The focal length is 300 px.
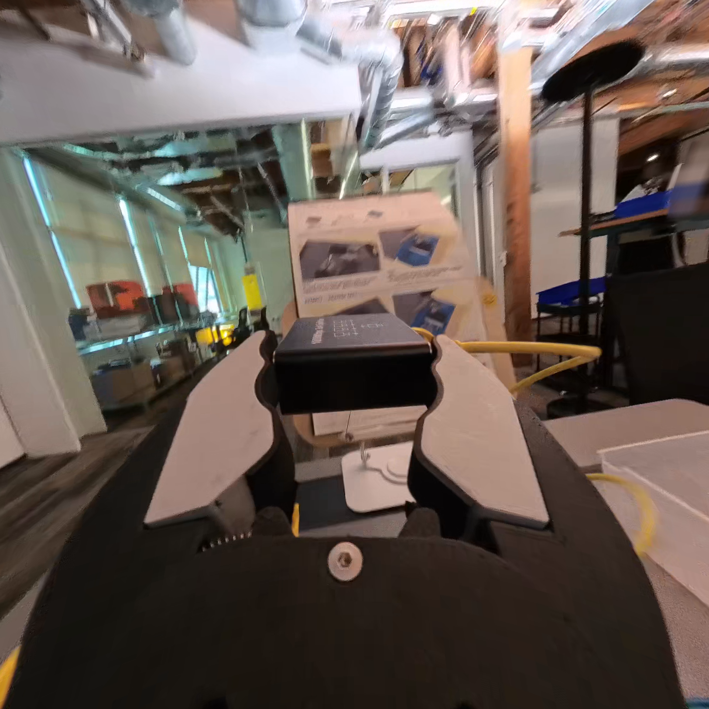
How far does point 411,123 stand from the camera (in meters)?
3.16

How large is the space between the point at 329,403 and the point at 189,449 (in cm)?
5.7

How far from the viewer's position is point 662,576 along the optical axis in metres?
0.32

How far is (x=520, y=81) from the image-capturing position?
8.049ft

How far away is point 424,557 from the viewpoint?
0.165ft

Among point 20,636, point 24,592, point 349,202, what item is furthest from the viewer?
point 24,592

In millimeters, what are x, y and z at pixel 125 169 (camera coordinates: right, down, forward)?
(-2632, -2123, 3416)

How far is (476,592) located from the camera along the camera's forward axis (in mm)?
46

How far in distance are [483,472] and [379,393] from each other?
0.190 ft

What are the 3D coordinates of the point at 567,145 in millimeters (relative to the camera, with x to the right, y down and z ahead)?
(3189, -3129, 4449)

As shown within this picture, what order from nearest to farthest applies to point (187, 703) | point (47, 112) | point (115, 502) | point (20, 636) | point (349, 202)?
point (187, 703) → point (115, 502) → point (20, 636) → point (349, 202) → point (47, 112)

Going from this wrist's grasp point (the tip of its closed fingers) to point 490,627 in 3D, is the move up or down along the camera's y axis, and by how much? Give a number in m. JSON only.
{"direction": "down", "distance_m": 0.048}

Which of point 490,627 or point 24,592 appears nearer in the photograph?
point 490,627

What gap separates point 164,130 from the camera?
230.4 centimetres

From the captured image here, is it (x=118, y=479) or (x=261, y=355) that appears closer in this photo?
(x=118, y=479)

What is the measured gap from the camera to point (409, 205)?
54.1 cm

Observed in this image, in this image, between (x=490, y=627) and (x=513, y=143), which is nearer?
(x=490, y=627)

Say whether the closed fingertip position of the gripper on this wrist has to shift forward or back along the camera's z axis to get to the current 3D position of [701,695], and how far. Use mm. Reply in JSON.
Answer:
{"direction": "forward", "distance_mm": 90}

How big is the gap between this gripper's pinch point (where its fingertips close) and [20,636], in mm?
547

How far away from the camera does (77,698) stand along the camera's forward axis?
37mm

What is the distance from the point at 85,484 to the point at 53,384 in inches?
39.28

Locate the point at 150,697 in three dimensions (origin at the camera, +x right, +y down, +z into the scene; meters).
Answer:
(-0.026, 0.043, 0.037)

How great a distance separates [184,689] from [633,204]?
2.70 meters

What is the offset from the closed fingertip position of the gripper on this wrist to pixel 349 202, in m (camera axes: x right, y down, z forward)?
(-0.008, -0.273, 0.407)

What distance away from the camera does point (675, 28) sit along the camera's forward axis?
312.1 cm

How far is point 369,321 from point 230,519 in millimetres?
110
